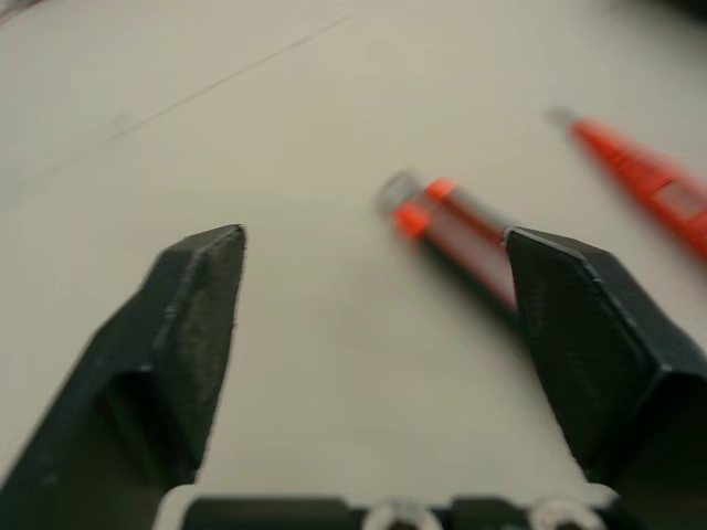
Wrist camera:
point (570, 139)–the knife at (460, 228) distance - 7.9 cm
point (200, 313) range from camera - 6.8 cm
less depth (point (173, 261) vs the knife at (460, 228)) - Point (173, 261)
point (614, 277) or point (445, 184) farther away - Point (445, 184)
